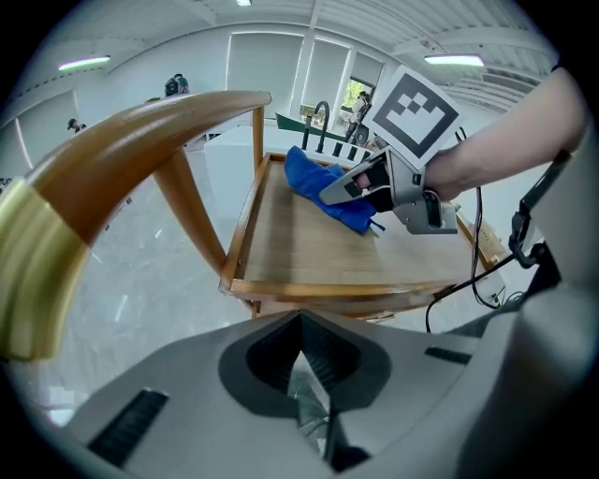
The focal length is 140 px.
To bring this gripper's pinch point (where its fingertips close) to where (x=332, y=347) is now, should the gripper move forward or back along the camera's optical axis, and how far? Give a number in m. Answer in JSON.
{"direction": "back", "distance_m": 0.042}

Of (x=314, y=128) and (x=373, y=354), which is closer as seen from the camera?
(x=373, y=354)

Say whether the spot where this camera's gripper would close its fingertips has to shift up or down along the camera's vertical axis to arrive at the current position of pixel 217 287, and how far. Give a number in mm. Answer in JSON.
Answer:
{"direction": "down", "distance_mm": 203}

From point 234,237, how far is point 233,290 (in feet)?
0.187

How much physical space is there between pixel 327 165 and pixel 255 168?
0.519ft

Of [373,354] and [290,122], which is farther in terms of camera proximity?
[290,122]

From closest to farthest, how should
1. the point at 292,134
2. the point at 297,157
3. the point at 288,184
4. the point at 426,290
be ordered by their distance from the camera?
the point at 426,290 → the point at 297,157 → the point at 288,184 → the point at 292,134

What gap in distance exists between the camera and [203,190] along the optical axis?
4.109 feet

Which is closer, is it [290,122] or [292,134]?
[292,134]

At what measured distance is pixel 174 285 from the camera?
0.637m

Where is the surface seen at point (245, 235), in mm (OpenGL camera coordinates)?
(-58, 6, -151)

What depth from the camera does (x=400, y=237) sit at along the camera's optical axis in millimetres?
212

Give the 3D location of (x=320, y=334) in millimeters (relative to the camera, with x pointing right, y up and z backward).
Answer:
(14, -58, -77)

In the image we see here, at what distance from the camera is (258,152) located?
0.804 ft

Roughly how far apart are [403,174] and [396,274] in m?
0.127

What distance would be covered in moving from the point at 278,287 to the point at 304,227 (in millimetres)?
92

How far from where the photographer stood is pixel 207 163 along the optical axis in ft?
2.374

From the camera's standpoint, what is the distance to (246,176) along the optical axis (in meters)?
0.816

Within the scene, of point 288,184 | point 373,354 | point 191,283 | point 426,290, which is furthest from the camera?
point 191,283

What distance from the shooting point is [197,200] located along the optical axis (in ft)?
0.240

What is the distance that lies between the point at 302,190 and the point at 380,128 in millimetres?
140

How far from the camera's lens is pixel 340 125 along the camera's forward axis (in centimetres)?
294.6

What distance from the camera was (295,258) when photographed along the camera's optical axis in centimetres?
15.6

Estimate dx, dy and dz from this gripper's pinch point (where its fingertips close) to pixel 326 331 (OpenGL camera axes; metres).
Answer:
(0.008, 0.001, 0.037)

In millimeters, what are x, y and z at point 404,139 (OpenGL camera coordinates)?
(83, 79, -81)

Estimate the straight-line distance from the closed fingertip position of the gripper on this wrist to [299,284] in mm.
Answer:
20

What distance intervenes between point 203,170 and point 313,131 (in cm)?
168.8
